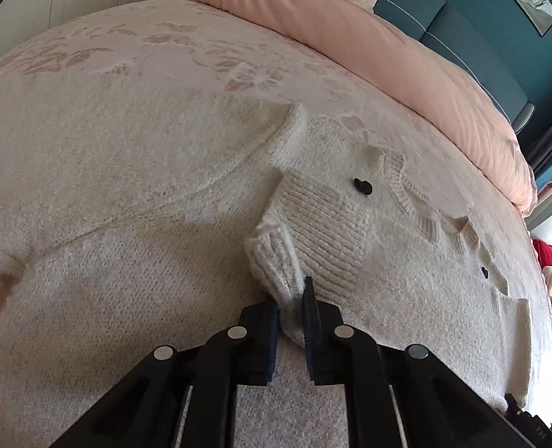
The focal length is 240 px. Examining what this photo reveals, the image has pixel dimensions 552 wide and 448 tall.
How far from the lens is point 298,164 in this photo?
196 mm

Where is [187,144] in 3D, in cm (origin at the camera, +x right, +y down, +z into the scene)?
(-6.4, -5.6, 15.9)

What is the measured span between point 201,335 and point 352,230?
0.126m

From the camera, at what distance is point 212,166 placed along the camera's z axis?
158mm

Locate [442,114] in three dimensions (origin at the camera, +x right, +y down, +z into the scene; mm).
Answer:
(457, -309, 508)

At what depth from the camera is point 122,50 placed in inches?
7.49

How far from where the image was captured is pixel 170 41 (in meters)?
0.236

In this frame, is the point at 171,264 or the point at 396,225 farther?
the point at 396,225

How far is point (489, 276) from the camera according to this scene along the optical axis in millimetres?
247

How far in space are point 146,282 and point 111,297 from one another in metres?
0.021

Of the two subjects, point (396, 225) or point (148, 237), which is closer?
point (148, 237)

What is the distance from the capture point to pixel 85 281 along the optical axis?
0.295 ft

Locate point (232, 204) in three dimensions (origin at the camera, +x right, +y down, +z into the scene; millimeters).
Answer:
(-27, -12, 150)

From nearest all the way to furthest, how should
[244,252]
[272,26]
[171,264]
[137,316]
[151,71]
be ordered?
1. [137,316]
2. [171,264]
3. [244,252]
4. [151,71]
5. [272,26]

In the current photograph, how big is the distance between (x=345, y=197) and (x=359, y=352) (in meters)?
0.147

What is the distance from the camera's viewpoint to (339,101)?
315 millimetres

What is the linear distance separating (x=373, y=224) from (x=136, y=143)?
7.57 inches

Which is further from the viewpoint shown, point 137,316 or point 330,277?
point 330,277

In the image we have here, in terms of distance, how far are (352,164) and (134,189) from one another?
0.200m

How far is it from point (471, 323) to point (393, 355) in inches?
8.45

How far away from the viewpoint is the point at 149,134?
0.150m

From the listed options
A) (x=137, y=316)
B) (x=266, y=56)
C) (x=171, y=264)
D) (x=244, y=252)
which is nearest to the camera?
(x=137, y=316)

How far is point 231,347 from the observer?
6.9 centimetres
